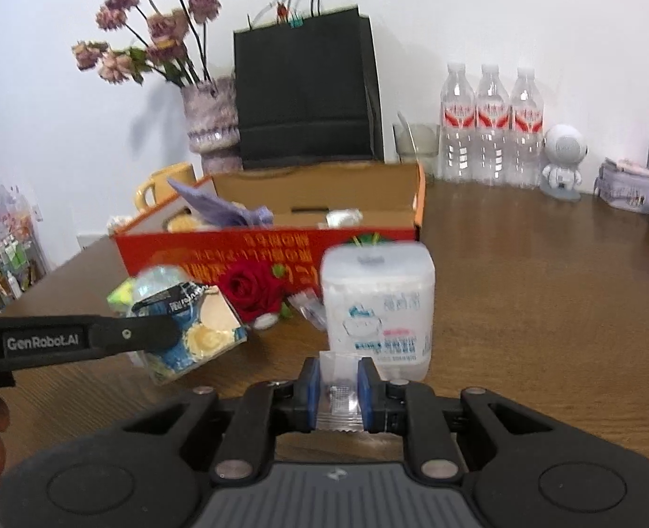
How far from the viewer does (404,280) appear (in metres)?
0.182

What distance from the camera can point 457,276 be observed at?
32.4 centimetres

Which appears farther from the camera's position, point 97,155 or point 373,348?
point 97,155

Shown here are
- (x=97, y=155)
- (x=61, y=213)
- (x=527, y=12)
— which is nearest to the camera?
(x=527, y=12)

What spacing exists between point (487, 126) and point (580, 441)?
59.5 centimetres

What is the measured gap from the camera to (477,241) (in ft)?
1.270

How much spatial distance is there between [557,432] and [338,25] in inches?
23.69

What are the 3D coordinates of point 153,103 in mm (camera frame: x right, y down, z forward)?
(-461, -435, 794)

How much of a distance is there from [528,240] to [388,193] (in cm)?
20.1

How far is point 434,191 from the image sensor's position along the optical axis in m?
0.566

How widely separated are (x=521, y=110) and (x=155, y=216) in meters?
0.593

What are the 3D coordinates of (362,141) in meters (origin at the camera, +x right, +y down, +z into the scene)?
(0.061, -0.205, 0.560)

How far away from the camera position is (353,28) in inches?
18.47

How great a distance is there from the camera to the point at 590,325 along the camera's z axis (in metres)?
0.231

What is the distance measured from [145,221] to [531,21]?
71.0cm

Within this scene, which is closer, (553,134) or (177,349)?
(177,349)

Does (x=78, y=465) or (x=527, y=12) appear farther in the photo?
(x=527, y=12)

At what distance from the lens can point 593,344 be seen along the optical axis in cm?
21.3

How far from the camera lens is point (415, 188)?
0.465 meters

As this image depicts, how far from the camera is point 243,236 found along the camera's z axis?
0.987ft

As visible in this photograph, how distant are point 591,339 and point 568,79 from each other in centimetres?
52.7

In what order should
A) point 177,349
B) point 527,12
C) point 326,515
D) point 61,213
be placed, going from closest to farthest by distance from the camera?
point 326,515 < point 177,349 < point 527,12 < point 61,213

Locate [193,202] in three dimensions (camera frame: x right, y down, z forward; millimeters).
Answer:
(-138, -65, 346)
